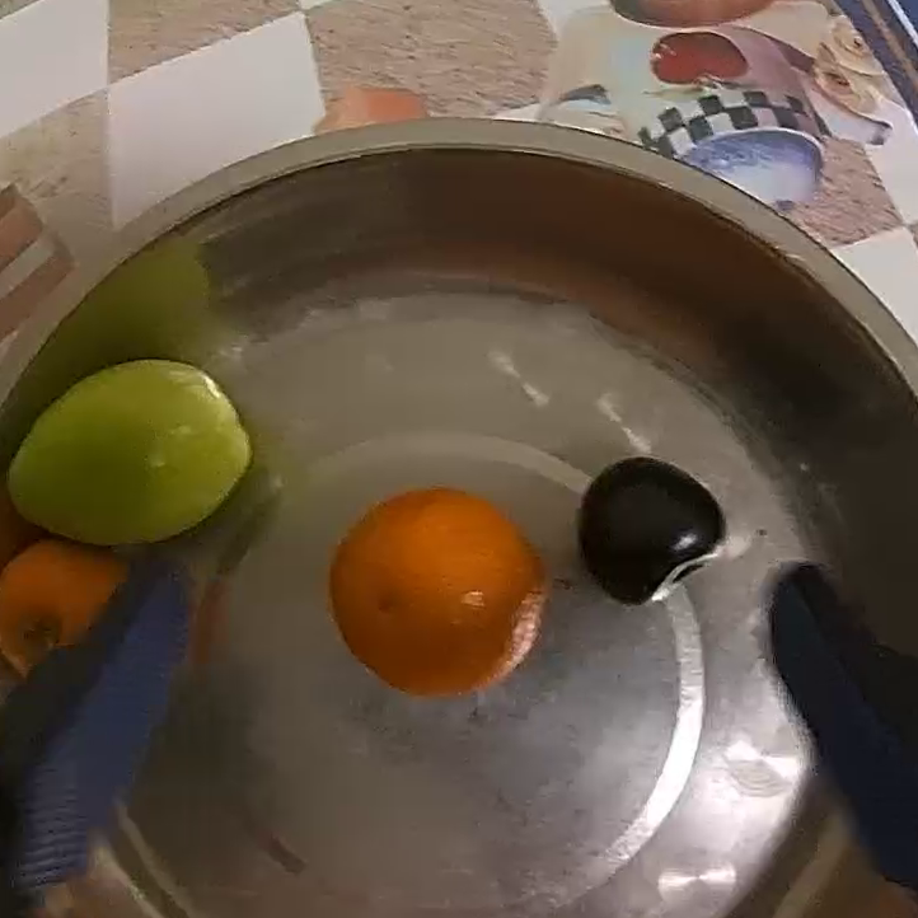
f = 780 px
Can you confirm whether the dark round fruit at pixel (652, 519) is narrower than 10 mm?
no
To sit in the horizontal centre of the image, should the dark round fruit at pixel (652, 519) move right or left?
left
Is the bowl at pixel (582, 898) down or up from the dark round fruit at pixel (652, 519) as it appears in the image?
down
